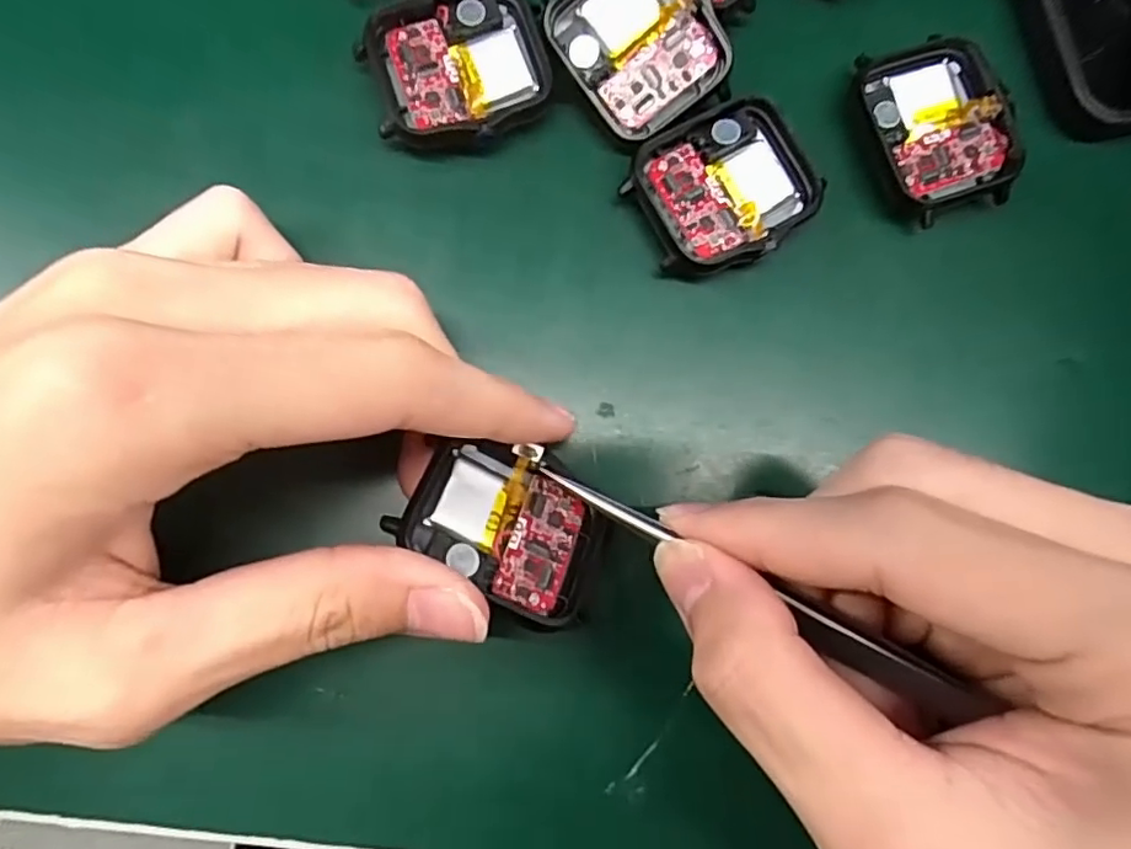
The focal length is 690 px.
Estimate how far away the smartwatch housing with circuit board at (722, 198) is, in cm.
18.0
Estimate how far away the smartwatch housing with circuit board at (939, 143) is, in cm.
18.8
